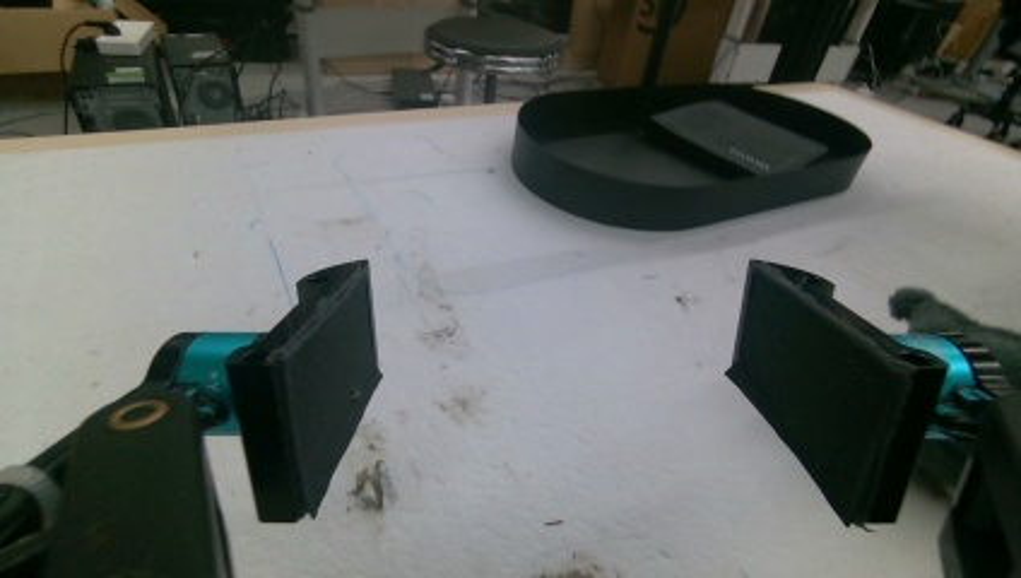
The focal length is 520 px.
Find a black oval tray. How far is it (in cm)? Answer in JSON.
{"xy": [603, 198], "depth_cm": 29.8}
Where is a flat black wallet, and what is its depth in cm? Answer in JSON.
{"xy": [735, 133], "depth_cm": 41.3}
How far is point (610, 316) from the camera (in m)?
0.243
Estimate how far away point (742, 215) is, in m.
0.333
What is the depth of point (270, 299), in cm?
22.6
